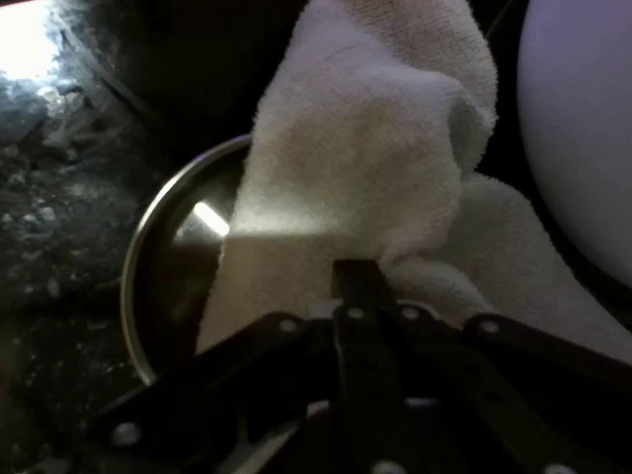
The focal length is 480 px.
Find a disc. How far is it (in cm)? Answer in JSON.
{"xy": [170, 283], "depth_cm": 18.7}
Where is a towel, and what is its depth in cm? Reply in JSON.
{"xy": [341, 164], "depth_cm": 15.7}
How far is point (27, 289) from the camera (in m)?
0.179
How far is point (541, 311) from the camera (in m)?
0.171
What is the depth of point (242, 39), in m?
0.185
